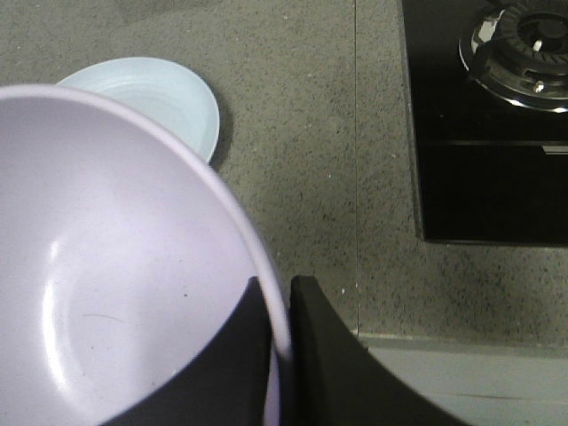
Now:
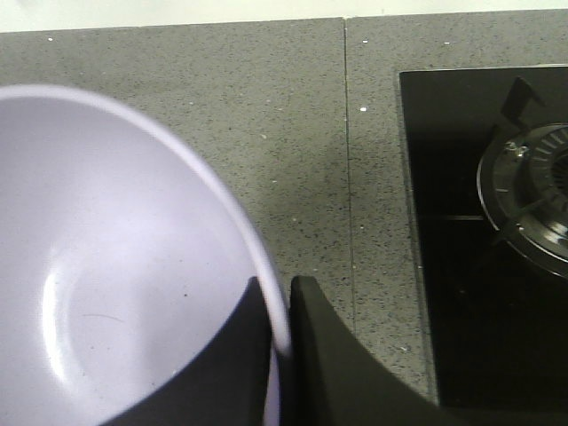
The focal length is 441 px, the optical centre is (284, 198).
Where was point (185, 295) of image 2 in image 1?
moved
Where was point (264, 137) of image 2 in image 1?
[285, 18]
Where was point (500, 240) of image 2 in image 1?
[474, 82]
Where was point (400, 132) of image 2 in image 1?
[398, 14]
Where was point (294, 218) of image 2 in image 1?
[309, 73]
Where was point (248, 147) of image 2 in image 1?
[272, 26]
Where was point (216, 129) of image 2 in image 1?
[244, 13]
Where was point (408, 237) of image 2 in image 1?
[401, 84]
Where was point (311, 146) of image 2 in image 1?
[324, 24]
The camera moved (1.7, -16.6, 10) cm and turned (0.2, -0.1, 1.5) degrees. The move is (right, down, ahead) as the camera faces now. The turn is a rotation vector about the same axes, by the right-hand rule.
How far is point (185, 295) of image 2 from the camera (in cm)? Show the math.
In image 1: it moved, so can't triangulate
Estimated depth ≈ 15.7 cm
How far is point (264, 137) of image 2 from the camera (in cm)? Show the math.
In image 1: (285, 18)
Lens distortion: small
Without the rotation = (285, 18) rotated by (-0.2, 0.1, -1.5) degrees = (281, 20)
Shift in y = 20 - 137 = -117 px
Pixels from centre = 20 - 198 = -178 px
Depth = (focal length × move down - pixels from centre × move ahead) / shift = (441 × (-16.6) - (-178) × 10) / (-117) = (-7320.6 - (-1780)) / (-117) = -5540.6 / (-117) = 47.4 cm
